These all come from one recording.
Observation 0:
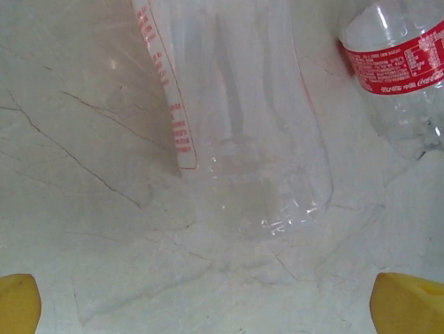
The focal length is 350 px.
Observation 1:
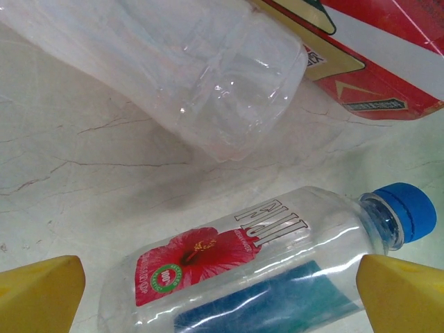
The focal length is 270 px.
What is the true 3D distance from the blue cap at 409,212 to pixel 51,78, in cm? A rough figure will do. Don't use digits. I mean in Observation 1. eighteen centimetres
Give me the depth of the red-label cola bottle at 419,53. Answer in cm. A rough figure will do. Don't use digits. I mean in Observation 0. eighteen centimetres
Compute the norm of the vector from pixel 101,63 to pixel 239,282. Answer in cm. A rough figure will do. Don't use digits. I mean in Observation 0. thirteen centimetres
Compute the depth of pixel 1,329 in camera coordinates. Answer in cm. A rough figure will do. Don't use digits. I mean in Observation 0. seven centimetres
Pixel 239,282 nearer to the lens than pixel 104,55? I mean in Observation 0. no
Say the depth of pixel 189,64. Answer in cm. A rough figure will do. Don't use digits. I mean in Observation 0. eleven centimetres
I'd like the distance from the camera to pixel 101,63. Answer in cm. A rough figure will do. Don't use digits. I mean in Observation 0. thirteen centimetres
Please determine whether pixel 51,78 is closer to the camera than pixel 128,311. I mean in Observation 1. no
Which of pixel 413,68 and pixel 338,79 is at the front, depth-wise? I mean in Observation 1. pixel 413,68
